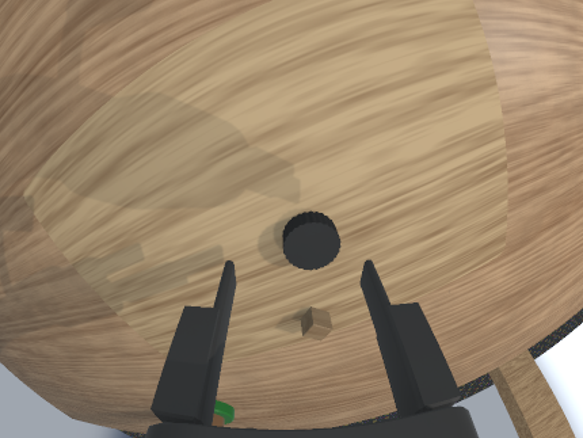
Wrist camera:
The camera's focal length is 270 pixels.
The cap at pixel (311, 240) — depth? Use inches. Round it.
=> It's about 8 in away.
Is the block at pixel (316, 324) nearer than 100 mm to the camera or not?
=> No
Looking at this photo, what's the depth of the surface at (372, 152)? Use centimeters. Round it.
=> 19 cm from the camera.
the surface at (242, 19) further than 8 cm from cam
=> Yes
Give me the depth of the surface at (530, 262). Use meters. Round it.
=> Depth: 0.27 m.
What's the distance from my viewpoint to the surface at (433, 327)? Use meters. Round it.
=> About 0.30 m.
